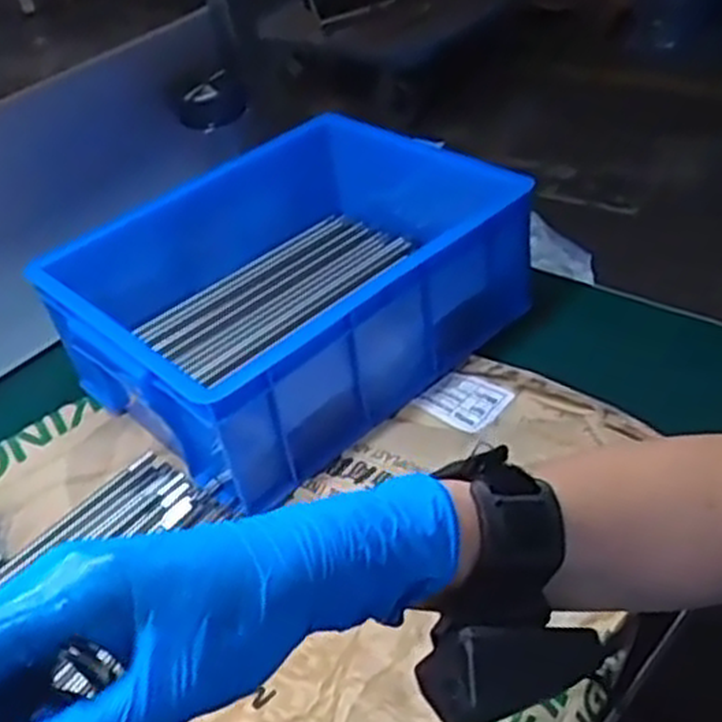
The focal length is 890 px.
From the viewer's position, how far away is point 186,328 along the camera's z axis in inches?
30.88

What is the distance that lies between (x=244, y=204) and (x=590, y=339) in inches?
13.29

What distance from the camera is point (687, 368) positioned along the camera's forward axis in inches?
29.06

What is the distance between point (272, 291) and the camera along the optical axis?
81.5cm

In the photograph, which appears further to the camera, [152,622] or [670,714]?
[670,714]

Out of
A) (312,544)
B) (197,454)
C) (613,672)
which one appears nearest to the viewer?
(312,544)

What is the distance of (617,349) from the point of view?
29.76 inches

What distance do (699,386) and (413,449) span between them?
257mm

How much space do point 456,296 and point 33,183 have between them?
392mm

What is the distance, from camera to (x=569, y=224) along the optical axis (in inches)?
98.18

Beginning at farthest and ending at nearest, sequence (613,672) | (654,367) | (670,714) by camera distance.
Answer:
(670,714) > (654,367) > (613,672)

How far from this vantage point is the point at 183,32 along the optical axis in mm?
832

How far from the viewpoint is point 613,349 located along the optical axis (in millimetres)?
756

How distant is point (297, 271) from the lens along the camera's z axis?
2.738ft

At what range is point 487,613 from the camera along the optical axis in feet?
1.064

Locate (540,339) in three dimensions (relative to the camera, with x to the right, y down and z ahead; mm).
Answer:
(153, -18, 761)

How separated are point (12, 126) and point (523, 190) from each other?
0.431 meters

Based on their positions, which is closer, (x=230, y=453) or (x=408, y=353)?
(x=230, y=453)

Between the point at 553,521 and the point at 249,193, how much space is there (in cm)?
58.2

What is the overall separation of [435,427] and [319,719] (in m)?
0.250

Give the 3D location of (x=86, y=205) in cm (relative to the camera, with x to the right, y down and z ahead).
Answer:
(-25.7, -14.5, 84.7)

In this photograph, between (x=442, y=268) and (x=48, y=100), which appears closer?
(x=442, y=268)

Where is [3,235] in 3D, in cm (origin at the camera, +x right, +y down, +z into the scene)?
(-31.5, -11.0, 79.7)
